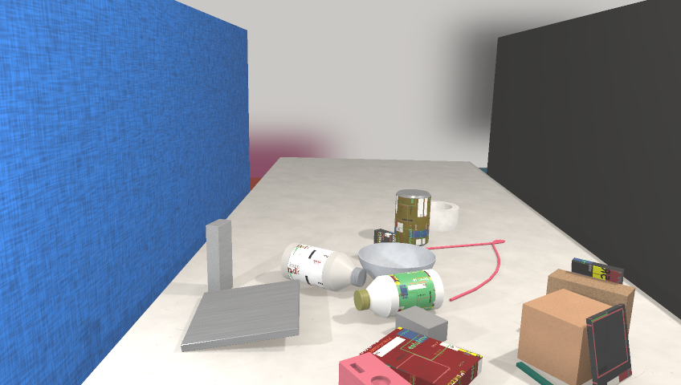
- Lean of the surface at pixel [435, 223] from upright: 0°
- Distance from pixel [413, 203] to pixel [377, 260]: 19 centimetres
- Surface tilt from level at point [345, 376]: 90°
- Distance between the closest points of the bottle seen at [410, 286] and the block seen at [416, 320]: 1 centimetre
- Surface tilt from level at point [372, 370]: 0°
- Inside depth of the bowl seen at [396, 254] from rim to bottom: 5 centimetres
